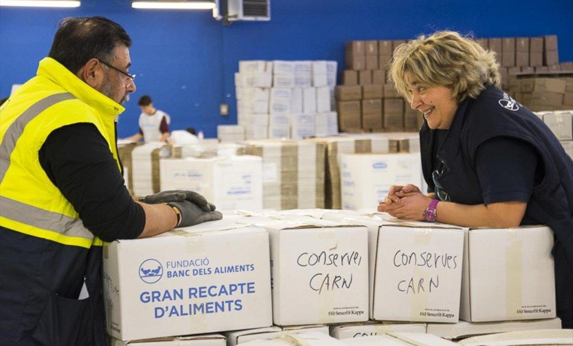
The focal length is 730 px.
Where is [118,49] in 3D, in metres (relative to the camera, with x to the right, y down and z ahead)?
(-0.59, -0.43, 2.56)

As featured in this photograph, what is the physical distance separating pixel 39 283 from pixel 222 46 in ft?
37.8

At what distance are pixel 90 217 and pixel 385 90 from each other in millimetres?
11129

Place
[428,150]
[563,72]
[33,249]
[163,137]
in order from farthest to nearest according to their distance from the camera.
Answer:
1. [163,137]
2. [563,72]
3. [428,150]
4. [33,249]

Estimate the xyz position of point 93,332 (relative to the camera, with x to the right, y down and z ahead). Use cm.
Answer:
(-64, 53, 243)

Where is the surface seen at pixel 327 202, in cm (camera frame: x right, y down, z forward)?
(37, 27, 661)

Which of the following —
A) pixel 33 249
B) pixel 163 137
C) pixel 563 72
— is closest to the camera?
pixel 33 249

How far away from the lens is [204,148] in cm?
613

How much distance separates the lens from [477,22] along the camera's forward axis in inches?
580

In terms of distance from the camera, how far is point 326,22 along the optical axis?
46.0 feet

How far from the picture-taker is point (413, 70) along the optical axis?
2795mm

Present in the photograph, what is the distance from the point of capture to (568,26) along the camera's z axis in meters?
15.2

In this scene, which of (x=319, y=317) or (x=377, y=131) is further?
(x=377, y=131)

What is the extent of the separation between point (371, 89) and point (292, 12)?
224 cm

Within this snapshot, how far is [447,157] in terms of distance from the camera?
279 centimetres

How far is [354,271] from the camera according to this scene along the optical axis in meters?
2.52

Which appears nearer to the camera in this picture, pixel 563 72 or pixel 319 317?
pixel 319 317

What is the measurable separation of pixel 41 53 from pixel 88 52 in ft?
36.1

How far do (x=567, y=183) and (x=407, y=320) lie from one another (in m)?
0.78

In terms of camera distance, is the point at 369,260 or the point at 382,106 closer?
the point at 369,260

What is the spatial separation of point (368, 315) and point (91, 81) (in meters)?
1.26

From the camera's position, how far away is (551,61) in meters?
14.3

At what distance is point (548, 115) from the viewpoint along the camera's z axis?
226 inches
